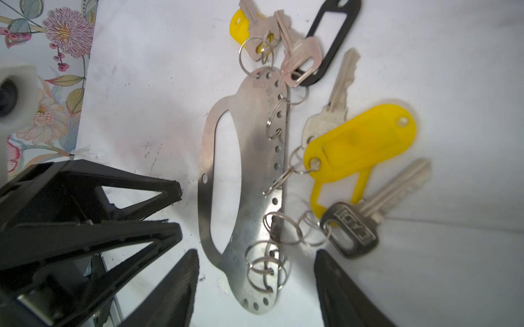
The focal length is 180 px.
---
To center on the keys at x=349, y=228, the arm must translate right.
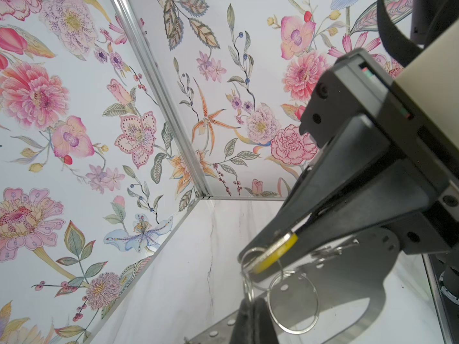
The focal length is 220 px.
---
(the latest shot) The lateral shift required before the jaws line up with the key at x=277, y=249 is 1 cm to the right.
